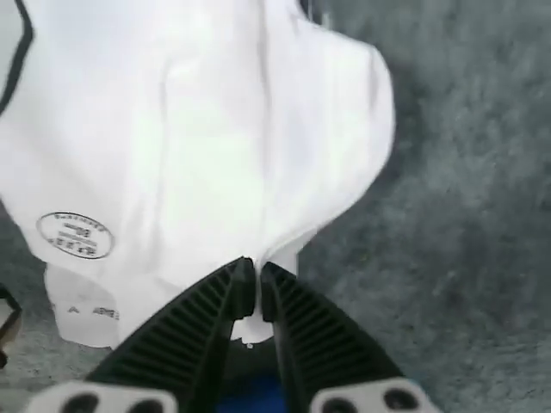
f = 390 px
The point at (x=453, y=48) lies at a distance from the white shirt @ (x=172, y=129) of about 11.1 cm.
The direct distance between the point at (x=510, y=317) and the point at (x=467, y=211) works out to 6.7 cm.
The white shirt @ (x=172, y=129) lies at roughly 15.7 cm from the camera.
